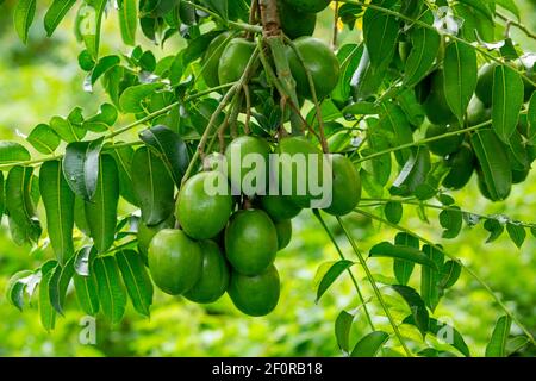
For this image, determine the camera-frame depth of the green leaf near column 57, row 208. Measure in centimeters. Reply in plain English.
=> About 118.4 centimeters from the camera.
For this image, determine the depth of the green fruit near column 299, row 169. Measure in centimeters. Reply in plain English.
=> About 109.9 centimeters from the camera.
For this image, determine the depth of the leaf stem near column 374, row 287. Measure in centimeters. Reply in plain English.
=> About 127.7 centimeters from the camera.
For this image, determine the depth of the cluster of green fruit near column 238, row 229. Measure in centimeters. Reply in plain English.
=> About 111.5 centimeters from the camera.
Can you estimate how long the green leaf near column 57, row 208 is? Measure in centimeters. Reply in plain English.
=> Looks like 9.4 centimeters.
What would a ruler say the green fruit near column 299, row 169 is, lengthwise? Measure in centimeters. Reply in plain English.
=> I make the green fruit near column 299, row 169 about 5.9 centimeters.
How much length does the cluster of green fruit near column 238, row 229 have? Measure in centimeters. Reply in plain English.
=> 19.5 centimeters end to end.
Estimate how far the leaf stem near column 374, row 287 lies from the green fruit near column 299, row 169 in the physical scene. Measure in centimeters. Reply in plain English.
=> That's roughly 22.4 centimeters.
